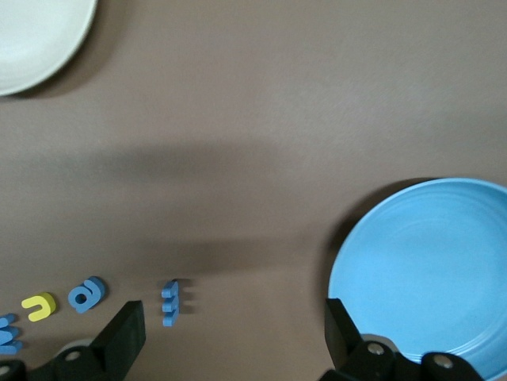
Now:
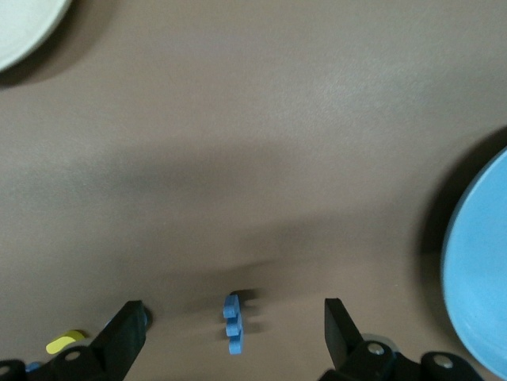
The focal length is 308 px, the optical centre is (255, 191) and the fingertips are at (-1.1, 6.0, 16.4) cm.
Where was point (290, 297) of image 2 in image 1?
[220, 289]
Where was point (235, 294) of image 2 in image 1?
[176, 280]
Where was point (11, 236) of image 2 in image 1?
[8, 210]
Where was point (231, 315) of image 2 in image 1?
[167, 296]
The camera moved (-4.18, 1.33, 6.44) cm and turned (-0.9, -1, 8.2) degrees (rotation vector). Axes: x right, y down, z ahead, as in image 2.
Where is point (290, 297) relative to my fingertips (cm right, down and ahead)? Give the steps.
Match in image 1: (220, 289)
Lens distortion: small
With the camera's turn undone = (220, 289) rotated by (0.9, 1, -8.2) degrees = (239, 287)
Parallax in x = 239 - 290 = -51 px
Pixels from centre = 239 - 255 = -16 px
Depth = (focal length · move right - pixels from centre · move ahead) / parallax = (308 · (-4.18) - (-16) · 6.44) / (-51) = (-1287.44 - (-103.04)) / (-51) = -1184.4 / (-51) = 23.2 cm
Right of the camera = (x - centre x) · depth / focal length = (290 - 255) · 23.2 / 308 = 2.6 cm
Down from the camera = (y - centre y) · depth / focal length = (297 - 191) · 23.2 / 308 = 8.0 cm
From the fingertips = (right, down, depth) - fingertips = (2.6, 8.0, 23.2) - (-1.1, 6.0, 16.4) = (3.7, 2.0, 6.8) cm
Would the fingertips close on that exact spot? no
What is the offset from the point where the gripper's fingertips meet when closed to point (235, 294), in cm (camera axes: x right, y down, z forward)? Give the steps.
Match in image 1: (176, 280)
Lens distortion: small
With the camera's turn undone = (176, 280) rotated by (0.9, 1, -8.2) degrees = (195, 284)
Parallax in x = 195 - 235 = -40 px
Pixels from centre = 195 - 255 = -60 px
Depth = (focal length · move right - pixels from centre · move ahead) / parallax = (308 · (-4.18) - (-60) · 6.44) / (-40) = (-1287.44 - (-386.4)) / (-40) = -901.04 / (-40) = 22.5 cm
Right of the camera = (x - centre x) · depth / focal length = (235 - 255) · 22.5 / 308 = -1.5 cm
Down from the camera = (y - centre y) · depth / focal length = (294 - 191) · 22.5 / 308 = 7.5 cm
From the fingertips = (right, down, depth) - fingertips = (-1.5, 7.5, 22.5) - (-1.1, 6.0, 16.4) = (-0.4, 1.5, 6.1) cm
Would the fingertips close on that exact spot? no
